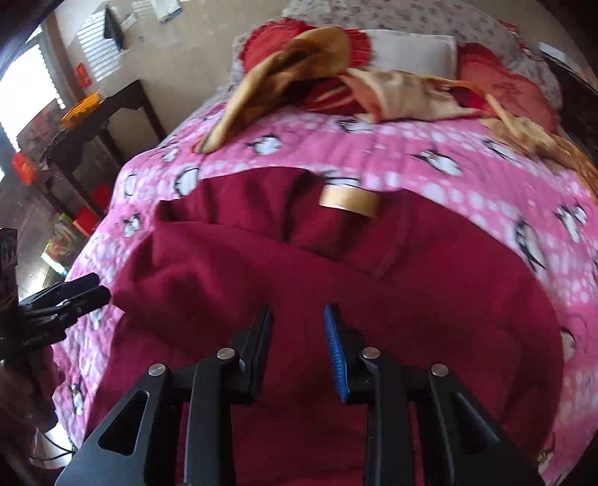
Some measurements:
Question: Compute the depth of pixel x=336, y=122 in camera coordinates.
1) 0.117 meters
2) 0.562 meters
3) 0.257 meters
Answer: 3

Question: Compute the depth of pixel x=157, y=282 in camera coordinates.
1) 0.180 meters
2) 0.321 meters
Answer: 1

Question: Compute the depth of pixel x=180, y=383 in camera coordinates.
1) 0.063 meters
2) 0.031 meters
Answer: 1

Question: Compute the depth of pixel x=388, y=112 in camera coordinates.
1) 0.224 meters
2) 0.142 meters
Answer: 1

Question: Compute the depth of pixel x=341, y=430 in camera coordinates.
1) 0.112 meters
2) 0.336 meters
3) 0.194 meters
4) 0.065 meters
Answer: 1

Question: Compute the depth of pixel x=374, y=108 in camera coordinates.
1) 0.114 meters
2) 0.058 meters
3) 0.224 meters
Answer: 3

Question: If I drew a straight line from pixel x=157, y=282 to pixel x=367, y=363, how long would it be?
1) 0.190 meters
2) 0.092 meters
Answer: 1

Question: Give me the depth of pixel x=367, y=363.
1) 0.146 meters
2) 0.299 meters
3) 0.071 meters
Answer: 3

